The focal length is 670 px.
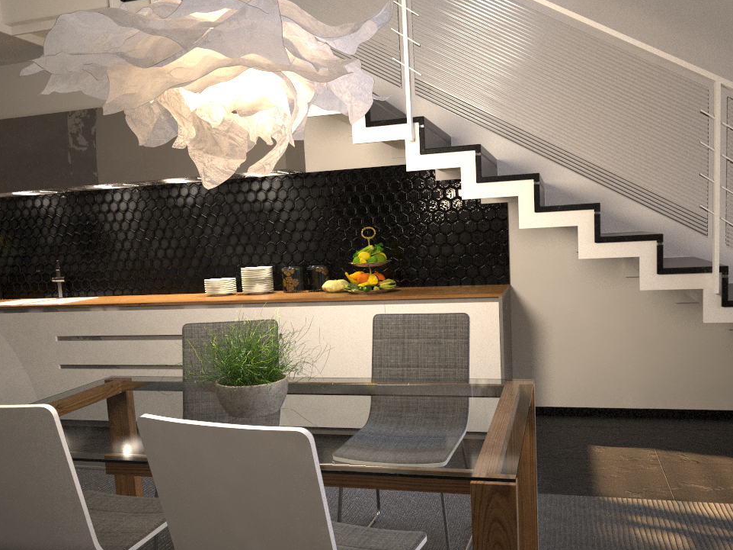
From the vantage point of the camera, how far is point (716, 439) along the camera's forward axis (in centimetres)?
377

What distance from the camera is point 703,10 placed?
13.2 feet

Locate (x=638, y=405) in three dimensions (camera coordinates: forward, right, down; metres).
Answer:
(4.28, 1.75, 0.84)

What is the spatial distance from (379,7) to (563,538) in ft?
8.95

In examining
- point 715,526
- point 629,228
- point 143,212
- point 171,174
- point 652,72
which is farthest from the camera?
point 143,212

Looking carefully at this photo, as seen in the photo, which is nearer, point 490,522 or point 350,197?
point 490,522

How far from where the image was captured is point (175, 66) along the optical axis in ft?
6.22

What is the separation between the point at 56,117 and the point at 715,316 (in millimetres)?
4457

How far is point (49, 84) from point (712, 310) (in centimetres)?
302

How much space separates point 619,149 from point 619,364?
5.18 feet

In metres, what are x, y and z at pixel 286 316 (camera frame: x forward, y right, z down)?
(4.26, -0.50, 0.26)

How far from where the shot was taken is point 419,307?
401cm

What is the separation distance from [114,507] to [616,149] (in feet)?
8.93

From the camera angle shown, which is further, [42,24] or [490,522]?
[42,24]

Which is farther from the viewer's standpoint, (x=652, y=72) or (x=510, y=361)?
(x=510, y=361)

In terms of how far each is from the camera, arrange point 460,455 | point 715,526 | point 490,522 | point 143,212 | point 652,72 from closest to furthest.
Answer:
point 490,522 < point 460,455 < point 715,526 < point 652,72 < point 143,212

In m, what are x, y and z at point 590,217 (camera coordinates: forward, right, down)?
(3.44, 1.14, -0.29)

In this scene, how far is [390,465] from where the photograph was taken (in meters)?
1.60

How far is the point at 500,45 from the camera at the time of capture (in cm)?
345

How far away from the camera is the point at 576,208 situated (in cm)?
344

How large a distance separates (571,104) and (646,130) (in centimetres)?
38

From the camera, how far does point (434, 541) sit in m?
2.70

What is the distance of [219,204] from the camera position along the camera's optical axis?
4.98 meters
